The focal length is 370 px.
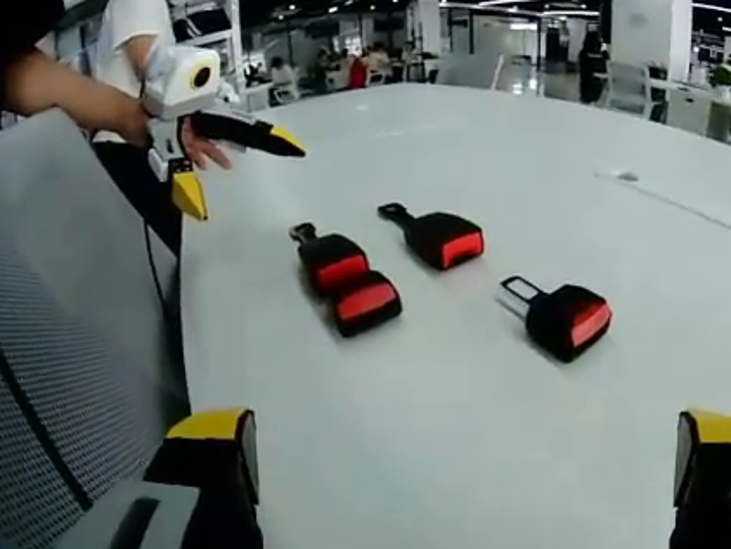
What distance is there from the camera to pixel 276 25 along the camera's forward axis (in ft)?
18.05

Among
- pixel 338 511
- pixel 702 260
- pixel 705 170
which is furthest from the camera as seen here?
pixel 705 170

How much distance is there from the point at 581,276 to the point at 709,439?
0.858 ft

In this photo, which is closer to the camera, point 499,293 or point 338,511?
point 338,511

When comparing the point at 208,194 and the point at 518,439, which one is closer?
the point at 518,439

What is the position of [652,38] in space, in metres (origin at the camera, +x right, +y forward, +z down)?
(3.143, 2.641, -2.827)

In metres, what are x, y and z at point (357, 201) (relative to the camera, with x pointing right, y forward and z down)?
(-0.012, 0.495, -0.098)

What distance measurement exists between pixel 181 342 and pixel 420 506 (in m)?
0.28

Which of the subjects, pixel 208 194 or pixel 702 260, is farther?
pixel 208 194

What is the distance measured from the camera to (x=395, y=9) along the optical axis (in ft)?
17.88

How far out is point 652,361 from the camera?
196 mm

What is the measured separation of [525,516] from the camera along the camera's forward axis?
142 mm

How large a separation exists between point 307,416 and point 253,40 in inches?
283.46

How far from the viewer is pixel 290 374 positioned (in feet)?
0.84

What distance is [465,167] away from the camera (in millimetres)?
557

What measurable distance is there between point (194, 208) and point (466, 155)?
48.5cm

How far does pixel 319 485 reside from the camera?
0.18 meters

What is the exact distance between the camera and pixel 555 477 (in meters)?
0.15

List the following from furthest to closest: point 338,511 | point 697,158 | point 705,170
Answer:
1. point 697,158
2. point 705,170
3. point 338,511

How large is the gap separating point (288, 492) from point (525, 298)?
8.45 inches

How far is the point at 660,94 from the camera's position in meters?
2.29

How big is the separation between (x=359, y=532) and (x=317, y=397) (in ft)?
0.32

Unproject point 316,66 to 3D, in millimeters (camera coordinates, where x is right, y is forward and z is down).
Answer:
(-994, 5434, -3401)
